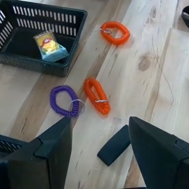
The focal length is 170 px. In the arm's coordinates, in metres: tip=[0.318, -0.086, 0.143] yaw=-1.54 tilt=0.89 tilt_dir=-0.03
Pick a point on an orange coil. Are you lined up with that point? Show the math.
Orange coil: pixel (95, 97)
Where the gripper would land, going straight down: (85, 162)
Offset right in the image ≈ 0.015 m
Offset up in the image ≈ 0.088 m
Image right, in the arm's axes = (cos(yaw), sin(yaw)) = (cos(-1.54), sin(-1.54)) = (0.031, -1.000)
Image up, in the arm's axes = (-sin(yaw), cos(yaw)) = (1.000, 0.031)
Move = offset right × image right + offset up × image up = 0.015 × (0.031, -1.000) + 0.088 × (1.000, 0.031) = (0.088, -0.012) m
New position = tip + move = (0.318, -0.086) + (0.088, -0.012) = (0.406, -0.098) m
Length of the move = √(0.088² + (-0.012)²) = 0.089 m
Lined up (within 0.02 m)? 0.089 ≥ 0.02, so no
